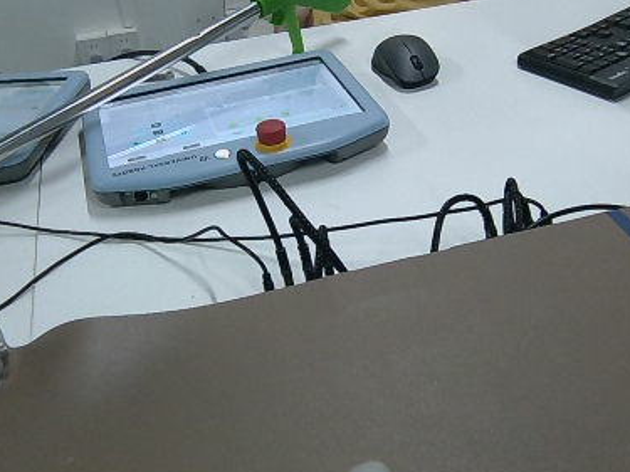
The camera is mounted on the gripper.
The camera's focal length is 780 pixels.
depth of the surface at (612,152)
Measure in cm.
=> 76
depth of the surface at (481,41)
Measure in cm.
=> 101
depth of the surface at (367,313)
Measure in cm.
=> 43
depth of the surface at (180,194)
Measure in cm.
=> 76
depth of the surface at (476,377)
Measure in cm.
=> 38
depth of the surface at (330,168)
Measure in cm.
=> 78
